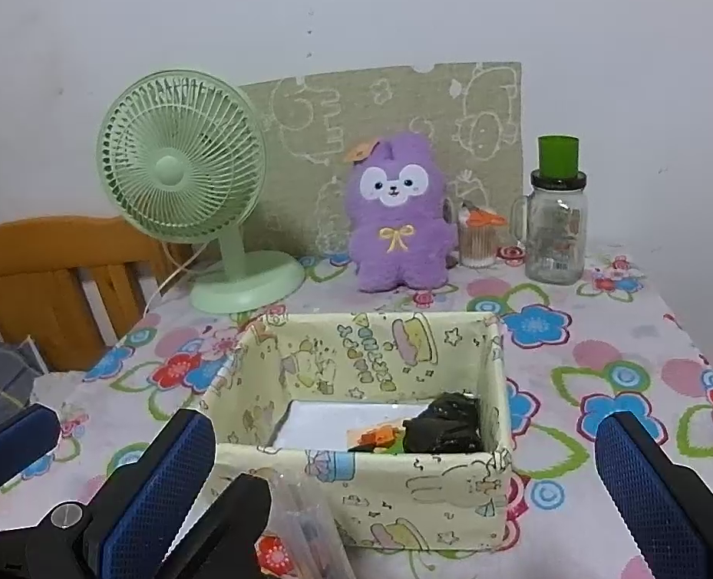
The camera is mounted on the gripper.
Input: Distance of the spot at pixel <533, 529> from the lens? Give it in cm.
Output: about 27.4 centimetres
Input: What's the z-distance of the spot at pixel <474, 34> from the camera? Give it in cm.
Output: about 57.7 centimetres
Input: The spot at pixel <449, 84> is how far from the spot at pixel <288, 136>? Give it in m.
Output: about 0.251 metres
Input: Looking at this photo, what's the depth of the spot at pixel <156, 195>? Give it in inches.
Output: about 20.1 inches
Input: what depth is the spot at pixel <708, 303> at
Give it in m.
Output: about 0.682 metres
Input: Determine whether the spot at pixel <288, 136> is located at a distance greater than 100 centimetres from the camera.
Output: nope
